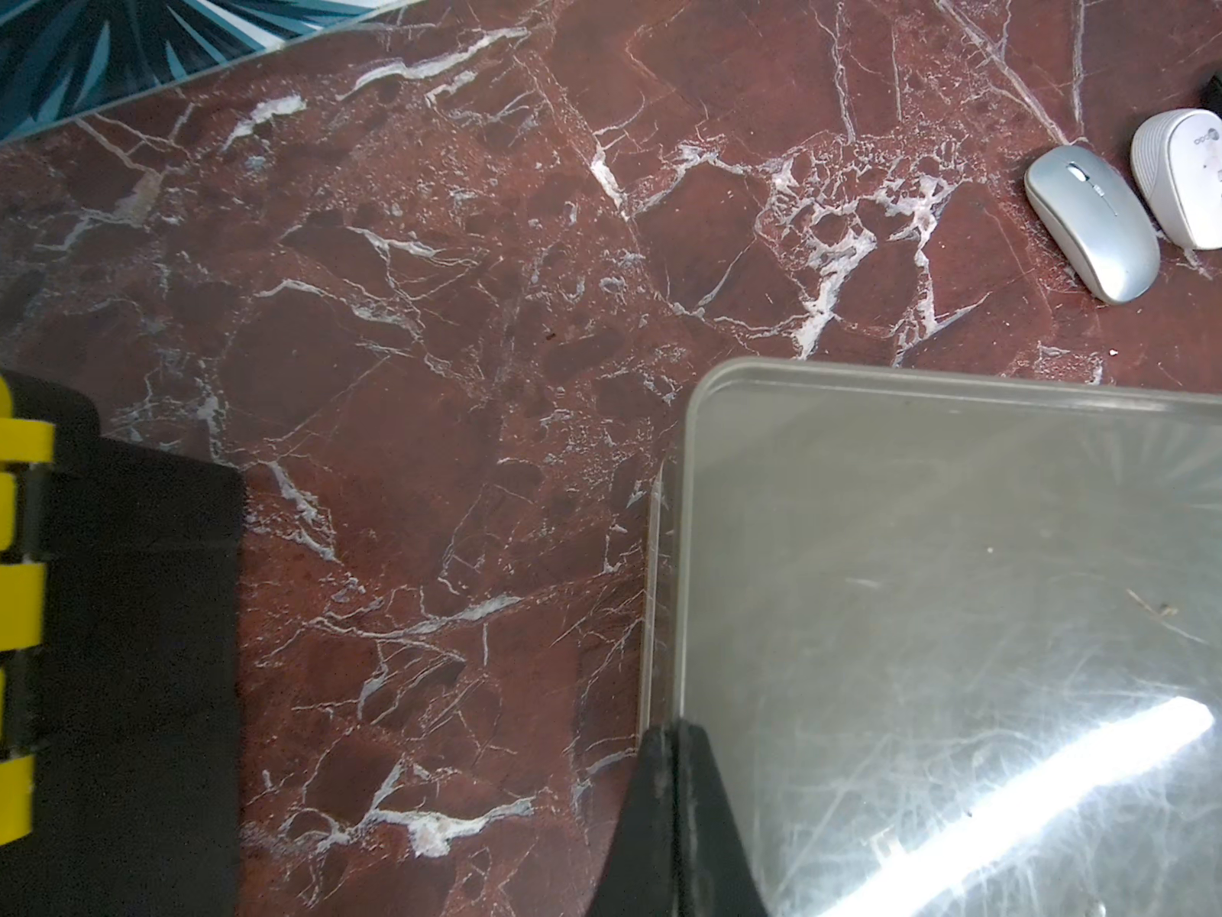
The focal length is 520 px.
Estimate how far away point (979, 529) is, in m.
0.13
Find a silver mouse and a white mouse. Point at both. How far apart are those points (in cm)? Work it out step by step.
Silver mouse: pixel (1088, 208), depth ≈ 34.4 cm
White mouse: pixel (1185, 157), depth ≈ 35.0 cm
Difference across the image ≈ 8.0 cm
Depth difference = 35.0 − 34.4 = 0.6 cm
Straight-line distance = √(difference across the image² + depth difference²) = √(8.0² + 0.6²) = 8.0 cm
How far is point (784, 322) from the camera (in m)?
0.34
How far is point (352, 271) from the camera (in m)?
0.32
